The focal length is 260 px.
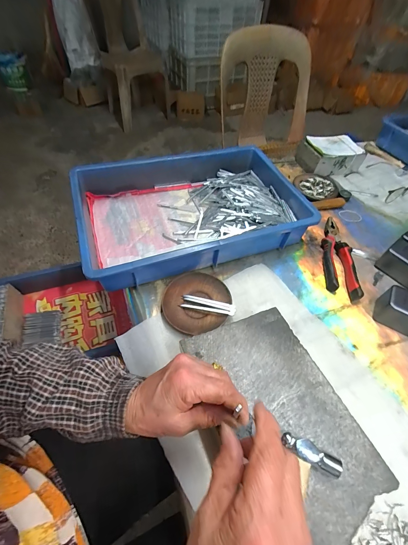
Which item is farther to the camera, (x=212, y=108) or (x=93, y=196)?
(x=212, y=108)

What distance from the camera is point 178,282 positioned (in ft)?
1.505

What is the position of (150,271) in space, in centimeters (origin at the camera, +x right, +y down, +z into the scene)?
(-9.0, -0.2, 43.4)

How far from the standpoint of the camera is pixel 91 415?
9.47 inches

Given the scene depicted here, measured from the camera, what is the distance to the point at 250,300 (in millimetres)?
463

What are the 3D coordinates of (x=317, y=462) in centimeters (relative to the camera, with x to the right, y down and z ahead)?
(11.5, 19.1, 26.1)

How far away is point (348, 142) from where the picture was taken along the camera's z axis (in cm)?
72.6

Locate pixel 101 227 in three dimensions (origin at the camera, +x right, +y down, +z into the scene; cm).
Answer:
(-21.2, -9.2, 53.4)

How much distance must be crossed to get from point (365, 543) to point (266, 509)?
25.5 centimetres

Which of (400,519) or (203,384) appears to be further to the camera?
(400,519)

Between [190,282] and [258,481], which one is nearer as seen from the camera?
[258,481]

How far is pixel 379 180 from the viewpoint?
0.682 metres

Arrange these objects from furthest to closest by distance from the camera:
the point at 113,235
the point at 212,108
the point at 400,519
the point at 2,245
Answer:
the point at 212,108 > the point at 2,245 > the point at 113,235 > the point at 400,519

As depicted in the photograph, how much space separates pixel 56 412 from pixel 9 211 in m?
1.468

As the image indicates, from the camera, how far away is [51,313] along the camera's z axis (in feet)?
2.362

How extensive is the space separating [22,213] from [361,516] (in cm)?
163.9

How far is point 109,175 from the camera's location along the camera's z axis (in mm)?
551

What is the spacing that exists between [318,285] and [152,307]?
312 millimetres

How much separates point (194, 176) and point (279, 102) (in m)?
1.922

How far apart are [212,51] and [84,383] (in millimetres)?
2027

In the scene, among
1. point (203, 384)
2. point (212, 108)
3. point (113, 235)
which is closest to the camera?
point (203, 384)

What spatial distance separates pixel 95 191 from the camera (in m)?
0.580

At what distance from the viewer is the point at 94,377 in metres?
0.256
